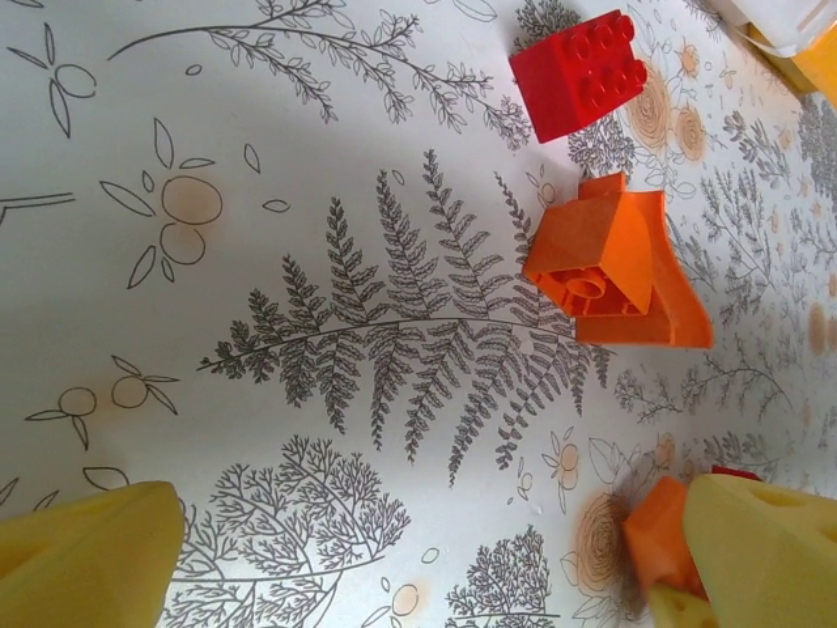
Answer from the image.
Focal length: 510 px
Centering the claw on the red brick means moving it 1.9 inches right and 2.8 inches up.
